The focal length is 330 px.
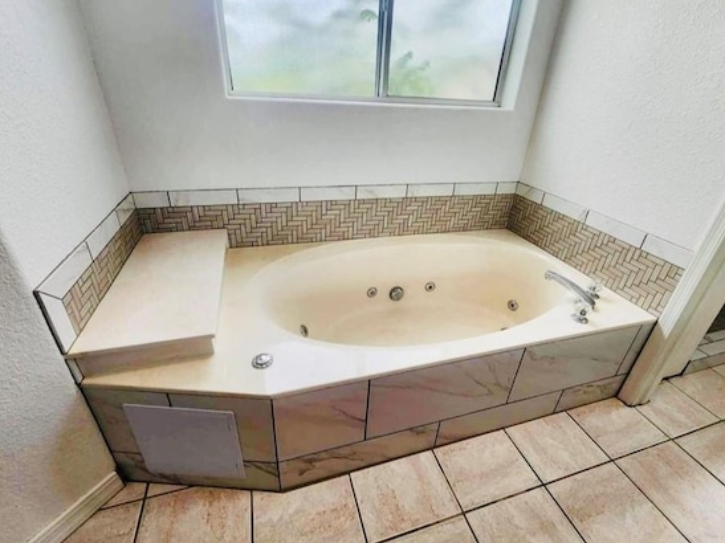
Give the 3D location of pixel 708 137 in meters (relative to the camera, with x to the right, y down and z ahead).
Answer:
(1.18, -0.46, 1.11)

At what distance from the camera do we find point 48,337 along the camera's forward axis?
0.86 metres

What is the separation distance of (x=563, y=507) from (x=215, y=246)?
1.65m

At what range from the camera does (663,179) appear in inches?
49.5

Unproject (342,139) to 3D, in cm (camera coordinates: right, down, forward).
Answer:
(-9, -63, 157)

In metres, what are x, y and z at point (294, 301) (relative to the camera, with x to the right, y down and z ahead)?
(-0.33, 0.14, 1.65)

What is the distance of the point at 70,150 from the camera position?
3.40 feet

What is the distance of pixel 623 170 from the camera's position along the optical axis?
1.39 meters

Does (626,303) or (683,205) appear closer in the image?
(683,205)

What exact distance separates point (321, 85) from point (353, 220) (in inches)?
25.9

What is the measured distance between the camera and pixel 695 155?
3.78 ft

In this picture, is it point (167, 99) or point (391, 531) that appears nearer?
point (391, 531)

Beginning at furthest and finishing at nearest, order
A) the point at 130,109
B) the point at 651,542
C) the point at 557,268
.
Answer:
the point at 557,268
the point at 130,109
the point at 651,542

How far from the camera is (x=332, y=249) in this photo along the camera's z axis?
5.76 ft

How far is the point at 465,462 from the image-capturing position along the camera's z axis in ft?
4.16

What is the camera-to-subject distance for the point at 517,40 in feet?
5.26

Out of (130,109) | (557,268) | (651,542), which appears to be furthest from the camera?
(557,268)

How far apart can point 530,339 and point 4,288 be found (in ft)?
4.88

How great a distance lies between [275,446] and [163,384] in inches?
14.7

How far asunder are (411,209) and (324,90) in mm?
746

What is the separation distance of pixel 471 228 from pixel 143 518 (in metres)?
1.95

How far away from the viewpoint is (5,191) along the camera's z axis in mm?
750
